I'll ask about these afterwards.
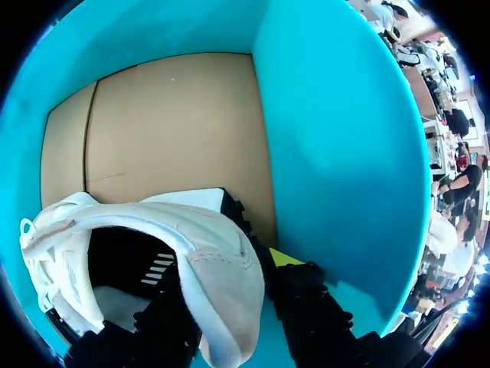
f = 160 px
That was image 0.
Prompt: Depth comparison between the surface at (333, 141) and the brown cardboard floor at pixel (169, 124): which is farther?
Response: Of the surface at (333, 141) and the brown cardboard floor at pixel (169, 124), the one sitting further away is the brown cardboard floor at pixel (169, 124).

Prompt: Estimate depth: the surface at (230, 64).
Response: From the look of it, the surface at (230, 64) is 14.7 centimetres from the camera.

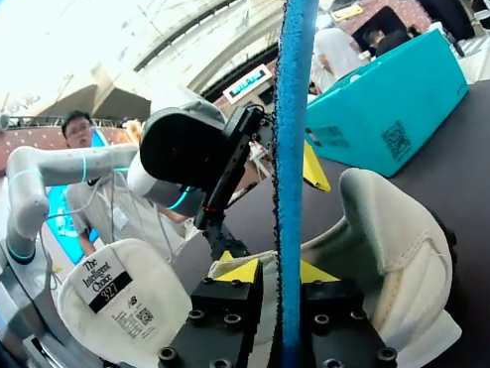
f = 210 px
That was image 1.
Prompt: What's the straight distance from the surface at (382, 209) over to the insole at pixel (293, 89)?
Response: The actual distance between the surface at (382, 209) and the insole at pixel (293, 89) is close to 5.5 centimetres.

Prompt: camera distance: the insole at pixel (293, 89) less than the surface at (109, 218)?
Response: yes

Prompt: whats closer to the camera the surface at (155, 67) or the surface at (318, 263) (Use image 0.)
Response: Of the surface at (318, 263) and the surface at (155, 67), the one nearer the lens is the surface at (318, 263).

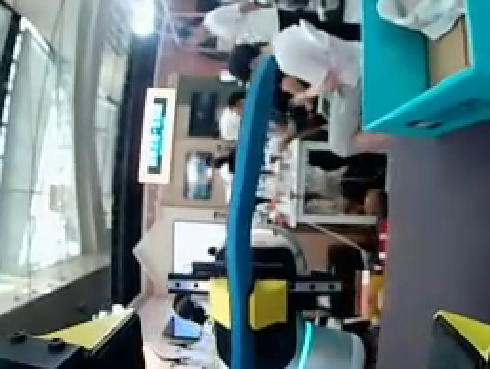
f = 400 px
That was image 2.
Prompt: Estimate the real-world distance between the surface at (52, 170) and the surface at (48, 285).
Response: Straight-line distance, the surface at (52, 170) to the surface at (48, 285): 174.6 centimetres.

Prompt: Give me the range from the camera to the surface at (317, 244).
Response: The distance between the lens and the surface at (317, 244) is 272.9 centimetres.

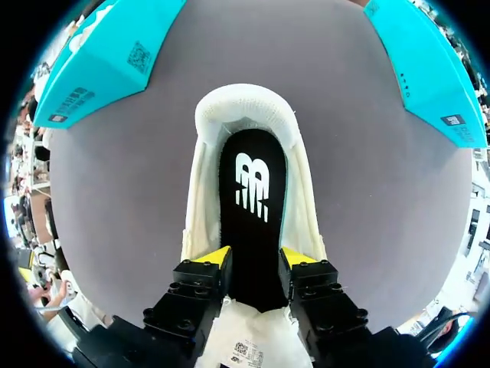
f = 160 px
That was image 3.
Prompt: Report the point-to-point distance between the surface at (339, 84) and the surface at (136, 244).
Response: Going straight from the surface at (339, 84) to the surface at (136, 244) covers 37.6 centimetres.

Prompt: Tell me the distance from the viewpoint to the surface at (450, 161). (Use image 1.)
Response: The surface at (450, 161) appears at a camera distance of 15.8 centimetres.

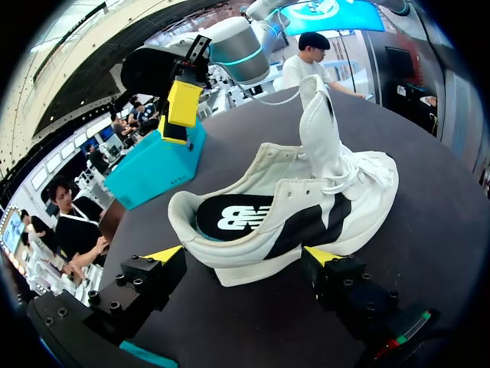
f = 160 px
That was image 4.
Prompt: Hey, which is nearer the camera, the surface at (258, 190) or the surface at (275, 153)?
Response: In the comparison between the surface at (258, 190) and the surface at (275, 153), the closer to the camera is the surface at (275, 153).

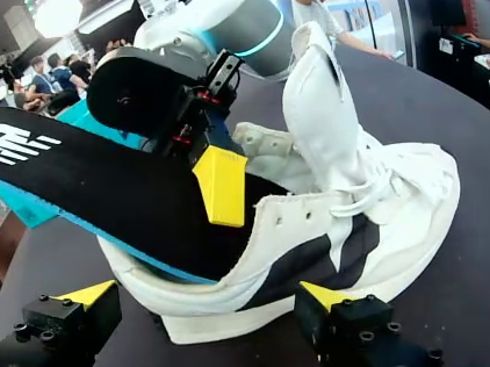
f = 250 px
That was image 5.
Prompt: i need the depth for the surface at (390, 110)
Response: The depth of the surface at (390, 110) is 32.6 centimetres.

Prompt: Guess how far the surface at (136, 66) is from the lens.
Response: The z-distance from the camera to the surface at (136, 66) is 15.2 centimetres.

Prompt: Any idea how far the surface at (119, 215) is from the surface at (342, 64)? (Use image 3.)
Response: The 3D distance between the surface at (119, 215) and the surface at (342, 64) comes to 40.8 centimetres.

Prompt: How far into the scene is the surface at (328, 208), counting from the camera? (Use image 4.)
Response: From the look of it, the surface at (328, 208) is 12.1 centimetres from the camera.

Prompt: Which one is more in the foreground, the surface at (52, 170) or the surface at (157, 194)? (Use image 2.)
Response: Between the surface at (52, 170) and the surface at (157, 194), the lens is nearest to the surface at (52, 170).

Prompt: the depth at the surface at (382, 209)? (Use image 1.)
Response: The camera is separated from the surface at (382, 209) by 6.7 centimetres.

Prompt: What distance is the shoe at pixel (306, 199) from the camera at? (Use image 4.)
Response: The range from the camera to the shoe at pixel (306, 199) is 11.3 centimetres.

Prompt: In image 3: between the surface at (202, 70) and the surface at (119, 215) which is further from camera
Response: Between the surface at (119, 215) and the surface at (202, 70), the one that lies farther from the camera is the surface at (119, 215).

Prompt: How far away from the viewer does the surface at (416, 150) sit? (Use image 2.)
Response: The surface at (416, 150) has a depth from the camera of 77.0 centimetres.

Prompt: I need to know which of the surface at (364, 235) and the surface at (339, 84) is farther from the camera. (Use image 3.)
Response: Ranking the surface at (364, 235) and the surface at (339, 84) by depth, the farther comes out as the surface at (364, 235).

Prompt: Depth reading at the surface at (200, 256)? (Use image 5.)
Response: The distance from the camera to the surface at (200, 256) comes out to 10.9 centimetres.

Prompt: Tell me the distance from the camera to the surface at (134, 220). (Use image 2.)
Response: The z-distance from the camera to the surface at (134, 220) is 682.4 centimetres.

